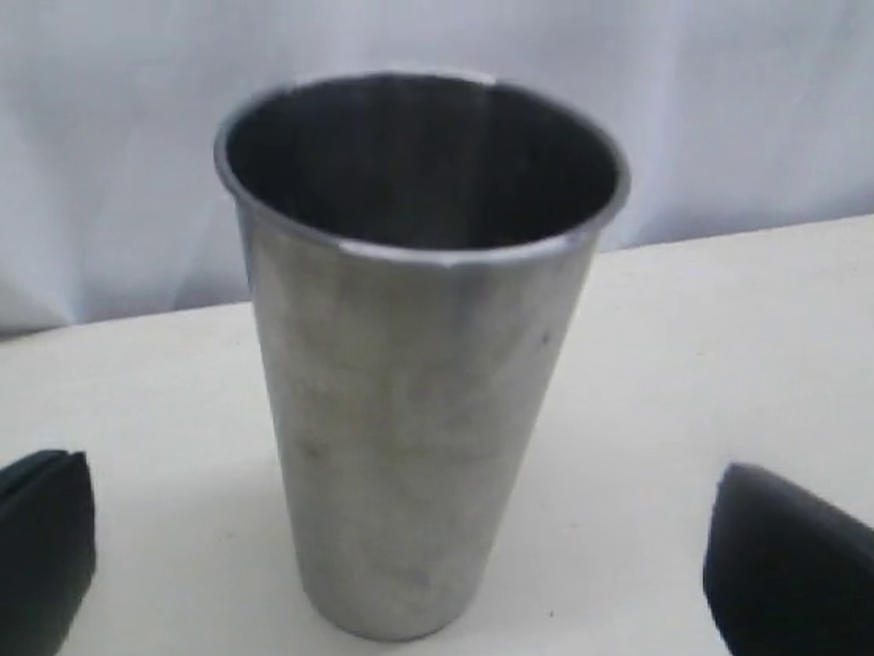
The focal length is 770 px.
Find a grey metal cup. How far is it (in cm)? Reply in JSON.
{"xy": [415, 344], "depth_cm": 16.0}
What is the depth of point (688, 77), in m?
0.388
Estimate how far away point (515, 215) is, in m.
0.204
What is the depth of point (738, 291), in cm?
39.2
